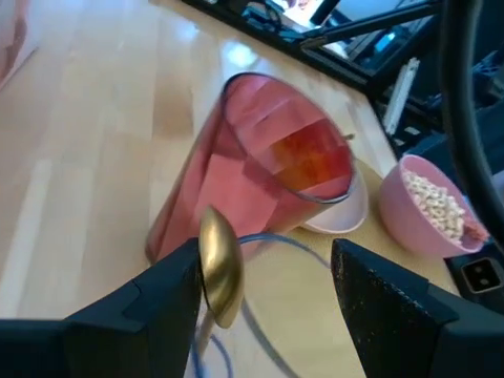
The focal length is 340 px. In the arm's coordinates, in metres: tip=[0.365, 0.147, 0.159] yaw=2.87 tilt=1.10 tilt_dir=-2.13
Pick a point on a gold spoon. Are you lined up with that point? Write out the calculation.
Gold spoon: pixel (228, 287)
Going straight down, the gripper lands at: (126, 363)
Error right in the image ≈ -0.010 m, ignoring height (the point only appears right of the landing spot because of the viewpoint)
Error up in the image ≈ -0.012 m, ignoring height (the point only appears above the landing spot because of the viewpoint)
Image right, in the arm's axes = (cos(yaw), sin(yaw)) = (cos(2.87), sin(2.87)) = (-0.963, 0.268)
Image up, in the arm's axes = (-sin(yaw), cos(yaw)) = (-0.268, -0.963)
Move = error right × image right + error up × image up = -0.010 × (-0.963, 0.268) + (-0.012) × (-0.268, -0.963) = (0.013, 0.009) m
Goal = tip + move = (0.365, 0.147) + (0.013, 0.009) = (0.378, 0.156) m
Length of the move = √(0.013² + 0.009²) = 0.016 m
Lined up (within 0.02 m)? 0.016 < 0.02, so yes
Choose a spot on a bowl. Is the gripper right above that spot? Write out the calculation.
Bowl: pixel (411, 229)
Going straight down, the gripper lands at: (126, 363)
Error right in the image ≈ 0.331 m
Error up in the image ≈ 0.189 m
Image right, in the arm's axes = (cos(yaw), sin(yaw)) = (cos(2.87), sin(2.87)) = (-0.963, 0.268)
Image up, in the arm's axes = (-sin(yaw), cos(yaw)) = (-0.268, -0.963)
Move = error right × image right + error up × image up = 0.331 × (-0.963, 0.268) + 0.189 × (-0.268, -0.963) = (-0.369, -0.093) m
Goal = tip + move = (0.365, 0.147) + (-0.369, -0.093) = (-0.004, 0.054) m
Length of the move = √((-0.369)² + (-0.093)²) = 0.381 m
Lined up (within 0.02 m)? 0.381 ≥ 0.02, so no
